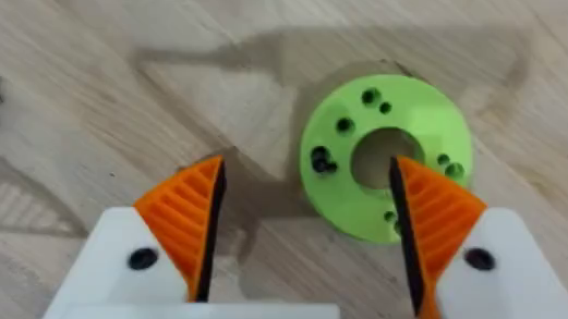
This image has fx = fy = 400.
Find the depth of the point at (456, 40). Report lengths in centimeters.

20.8 centimeters

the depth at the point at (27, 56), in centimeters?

21.5 centimeters

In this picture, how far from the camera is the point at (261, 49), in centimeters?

21.2 centimeters

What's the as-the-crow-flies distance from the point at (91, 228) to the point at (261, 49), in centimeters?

14.1 centimeters

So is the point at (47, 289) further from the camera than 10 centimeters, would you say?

yes

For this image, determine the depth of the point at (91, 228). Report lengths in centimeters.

23.4 centimeters

